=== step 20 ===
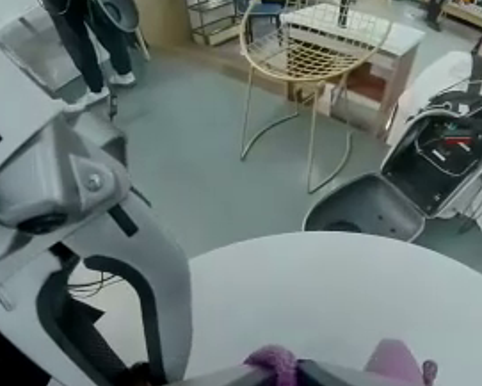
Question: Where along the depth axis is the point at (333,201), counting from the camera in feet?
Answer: 3.3

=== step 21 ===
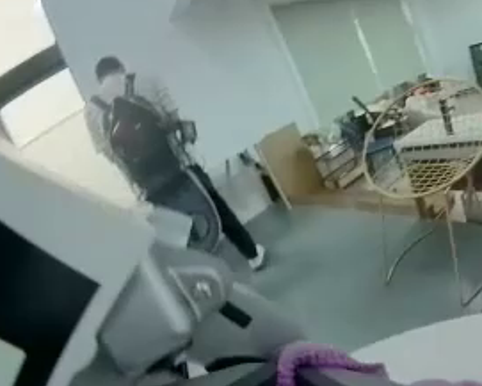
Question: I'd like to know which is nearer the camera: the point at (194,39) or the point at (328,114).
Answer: point at (194,39)

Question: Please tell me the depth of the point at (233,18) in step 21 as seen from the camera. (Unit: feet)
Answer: 10.7

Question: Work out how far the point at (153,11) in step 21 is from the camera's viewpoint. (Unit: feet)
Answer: 9.6

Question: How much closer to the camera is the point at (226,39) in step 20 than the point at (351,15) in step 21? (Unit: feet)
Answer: 2.6

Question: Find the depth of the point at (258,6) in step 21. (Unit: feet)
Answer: 11.1

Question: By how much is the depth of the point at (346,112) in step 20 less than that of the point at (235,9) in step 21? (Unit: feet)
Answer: 5.8

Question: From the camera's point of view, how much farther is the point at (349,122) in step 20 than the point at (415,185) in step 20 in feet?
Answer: 1.8

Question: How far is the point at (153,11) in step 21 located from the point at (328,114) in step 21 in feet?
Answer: 8.9

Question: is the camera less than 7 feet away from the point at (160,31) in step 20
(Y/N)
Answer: N

